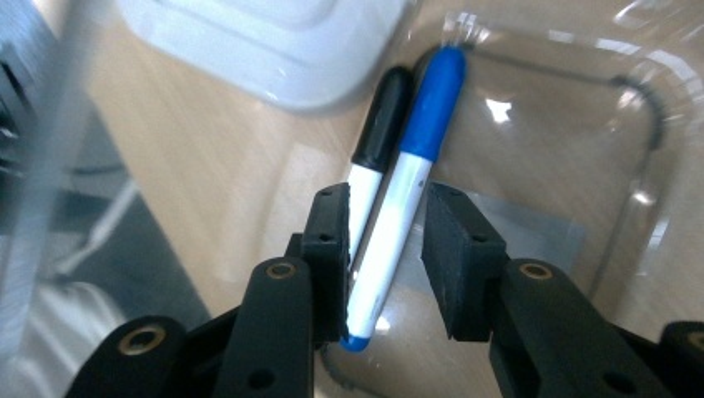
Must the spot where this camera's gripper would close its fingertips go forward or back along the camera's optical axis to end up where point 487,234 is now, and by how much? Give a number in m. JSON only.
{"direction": "back", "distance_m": 0.036}

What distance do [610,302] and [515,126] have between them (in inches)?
3.28

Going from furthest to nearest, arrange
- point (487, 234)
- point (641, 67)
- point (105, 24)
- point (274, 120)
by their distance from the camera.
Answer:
point (105, 24) → point (274, 120) → point (641, 67) → point (487, 234)

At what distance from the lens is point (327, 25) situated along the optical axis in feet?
0.577

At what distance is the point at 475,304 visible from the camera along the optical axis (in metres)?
0.076

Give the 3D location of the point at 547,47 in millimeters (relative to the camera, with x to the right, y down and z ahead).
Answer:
(85, -66, 155)

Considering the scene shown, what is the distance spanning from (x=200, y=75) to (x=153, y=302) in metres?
0.136

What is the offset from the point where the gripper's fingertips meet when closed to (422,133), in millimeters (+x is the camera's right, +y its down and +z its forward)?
(22, -35, 43)

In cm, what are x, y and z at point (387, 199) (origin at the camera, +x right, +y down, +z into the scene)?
(1.6, 0.1, 16.1)

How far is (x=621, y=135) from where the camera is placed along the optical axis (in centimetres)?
14.8

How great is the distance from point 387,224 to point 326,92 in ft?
0.236

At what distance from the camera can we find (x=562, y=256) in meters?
0.153

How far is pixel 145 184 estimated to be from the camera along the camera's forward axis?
8.37 inches

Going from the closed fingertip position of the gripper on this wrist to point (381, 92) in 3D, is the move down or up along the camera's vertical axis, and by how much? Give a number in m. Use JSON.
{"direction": "up", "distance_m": 0.054}

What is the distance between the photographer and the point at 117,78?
219mm

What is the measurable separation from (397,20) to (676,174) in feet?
0.437

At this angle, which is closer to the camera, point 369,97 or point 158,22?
point 369,97

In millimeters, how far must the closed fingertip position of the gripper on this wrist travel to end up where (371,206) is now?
53

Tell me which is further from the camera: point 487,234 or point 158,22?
point 158,22

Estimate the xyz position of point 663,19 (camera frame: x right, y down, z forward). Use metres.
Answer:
(0.125, -0.072, 0.144)

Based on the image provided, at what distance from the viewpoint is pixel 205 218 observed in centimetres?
20.2

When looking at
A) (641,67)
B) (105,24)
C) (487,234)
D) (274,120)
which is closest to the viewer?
(487,234)

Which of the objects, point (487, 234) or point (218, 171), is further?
point (218, 171)

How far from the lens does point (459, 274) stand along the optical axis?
7.6cm

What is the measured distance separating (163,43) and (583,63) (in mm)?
214

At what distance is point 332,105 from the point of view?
17.7 cm

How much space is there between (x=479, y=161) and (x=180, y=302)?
0.180 m
